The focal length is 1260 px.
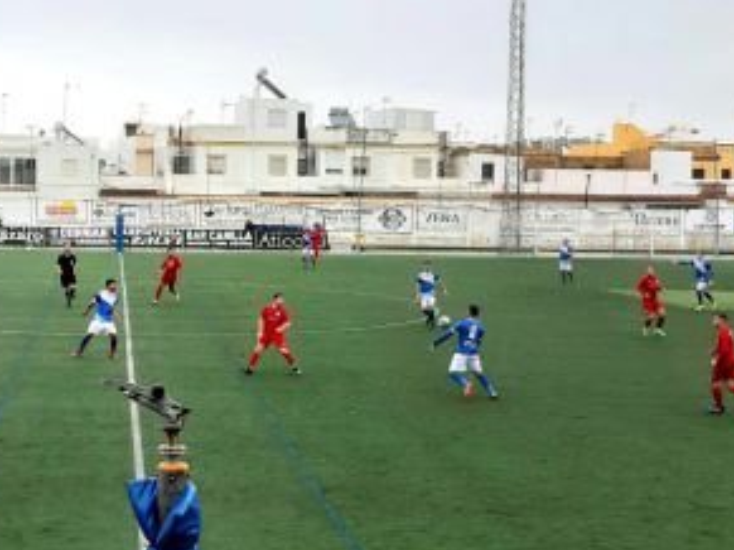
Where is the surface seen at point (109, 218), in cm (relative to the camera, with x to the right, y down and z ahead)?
(-1466, -323, 7073)

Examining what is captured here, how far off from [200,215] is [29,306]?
120 feet

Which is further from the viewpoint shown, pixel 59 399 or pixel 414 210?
pixel 414 210

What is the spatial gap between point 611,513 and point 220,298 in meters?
25.9

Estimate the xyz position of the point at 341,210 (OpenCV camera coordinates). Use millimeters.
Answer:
(-1544, -3782, 74553)

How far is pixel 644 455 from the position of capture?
1824 cm

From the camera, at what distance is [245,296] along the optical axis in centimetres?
4087

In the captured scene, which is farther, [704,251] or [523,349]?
[704,251]

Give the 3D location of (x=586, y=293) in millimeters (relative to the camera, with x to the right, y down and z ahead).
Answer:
(7453, 638, 45226)

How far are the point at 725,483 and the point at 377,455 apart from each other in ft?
14.3

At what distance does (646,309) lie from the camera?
107 feet

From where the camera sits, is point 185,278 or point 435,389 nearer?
point 435,389

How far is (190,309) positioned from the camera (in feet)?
119

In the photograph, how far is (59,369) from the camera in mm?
23877

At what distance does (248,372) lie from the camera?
24.2 m

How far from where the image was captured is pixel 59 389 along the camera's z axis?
21612mm

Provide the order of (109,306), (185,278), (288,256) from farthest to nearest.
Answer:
(288,256)
(185,278)
(109,306)

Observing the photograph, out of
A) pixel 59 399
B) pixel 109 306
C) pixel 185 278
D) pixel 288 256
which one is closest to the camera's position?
pixel 59 399

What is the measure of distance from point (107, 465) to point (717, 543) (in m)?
7.26

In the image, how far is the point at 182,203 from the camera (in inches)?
2948

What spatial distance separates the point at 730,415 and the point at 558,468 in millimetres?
5793

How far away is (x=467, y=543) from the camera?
13.3 metres

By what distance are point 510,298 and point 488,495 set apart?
27.2 m
